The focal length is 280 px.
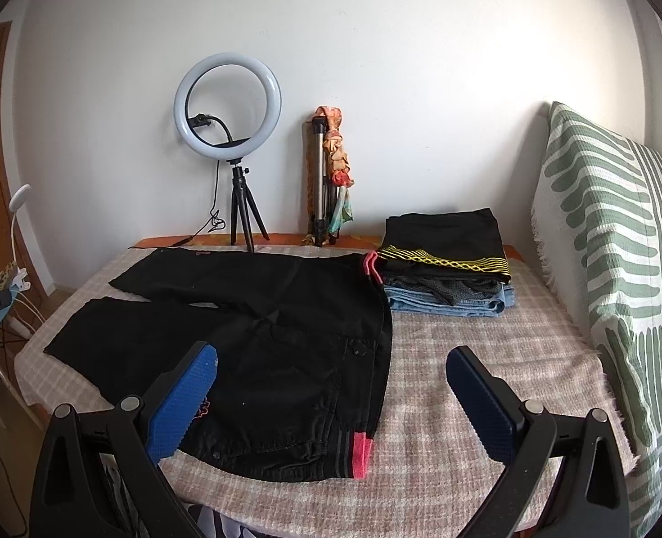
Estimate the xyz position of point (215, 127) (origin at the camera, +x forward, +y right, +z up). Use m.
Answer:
(0.595, -0.294, 0.362)

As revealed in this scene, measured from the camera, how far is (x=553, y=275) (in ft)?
1.516

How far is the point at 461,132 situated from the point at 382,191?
25.0 centimetres

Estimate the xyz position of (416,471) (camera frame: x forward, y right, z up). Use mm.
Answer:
(225, 90, -214)

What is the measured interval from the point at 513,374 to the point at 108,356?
65.8 centimetres

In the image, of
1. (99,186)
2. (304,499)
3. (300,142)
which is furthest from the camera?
(99,186)

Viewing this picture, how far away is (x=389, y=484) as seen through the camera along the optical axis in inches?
8.47

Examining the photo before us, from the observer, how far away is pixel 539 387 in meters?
0.282

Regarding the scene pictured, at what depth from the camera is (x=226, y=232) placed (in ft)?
2.529

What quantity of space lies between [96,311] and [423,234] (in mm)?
737

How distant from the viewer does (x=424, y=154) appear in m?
0.589

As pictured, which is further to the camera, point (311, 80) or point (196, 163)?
point (196, 163)

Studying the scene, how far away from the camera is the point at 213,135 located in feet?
1.991

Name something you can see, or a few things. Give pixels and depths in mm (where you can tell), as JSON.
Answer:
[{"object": "ring lamp", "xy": [228, 104]}, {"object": "checked blanket", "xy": [425, 403], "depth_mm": 299}]

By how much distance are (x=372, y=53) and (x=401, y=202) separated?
14.76 inches

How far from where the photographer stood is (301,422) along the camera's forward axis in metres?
0.280

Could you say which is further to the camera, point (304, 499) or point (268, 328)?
point (268, 328)

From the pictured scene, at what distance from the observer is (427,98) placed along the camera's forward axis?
517 millimetres
